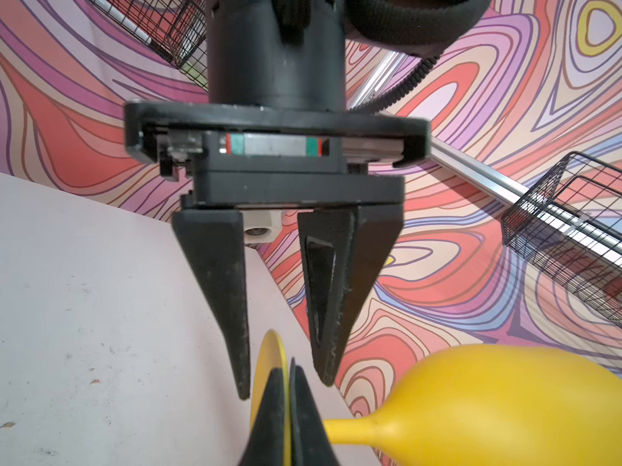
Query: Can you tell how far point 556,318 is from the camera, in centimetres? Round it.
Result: 44 centimetres
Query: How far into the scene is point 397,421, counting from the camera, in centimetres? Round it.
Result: 12 centimetres
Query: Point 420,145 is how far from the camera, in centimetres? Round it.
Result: 9 centimetres
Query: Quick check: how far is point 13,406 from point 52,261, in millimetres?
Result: 161 millimetres
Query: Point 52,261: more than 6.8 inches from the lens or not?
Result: yep
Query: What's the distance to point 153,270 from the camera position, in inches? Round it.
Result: 16 inches
